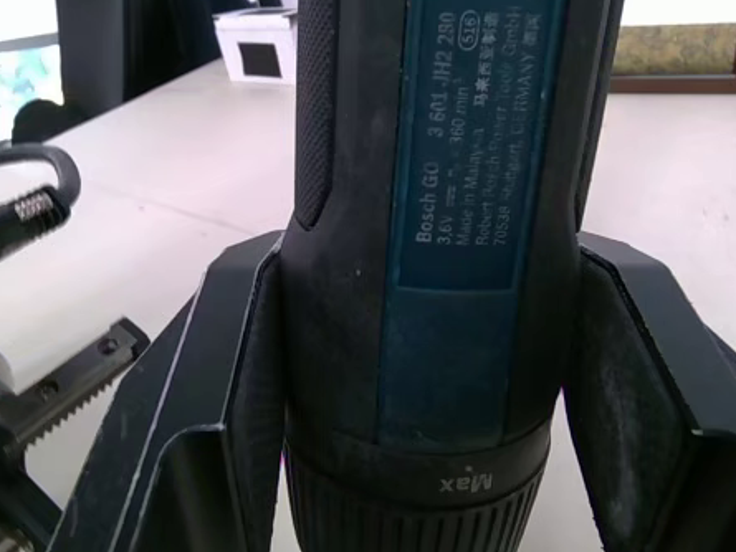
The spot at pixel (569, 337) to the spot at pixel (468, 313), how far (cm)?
1.7 cm
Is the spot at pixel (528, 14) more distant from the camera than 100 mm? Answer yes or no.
no
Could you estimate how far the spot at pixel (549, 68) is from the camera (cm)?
6.2 cm
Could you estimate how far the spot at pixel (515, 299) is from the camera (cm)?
7.1 cm
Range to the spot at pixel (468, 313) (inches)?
2.8 in
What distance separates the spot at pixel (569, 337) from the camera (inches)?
3.1 in
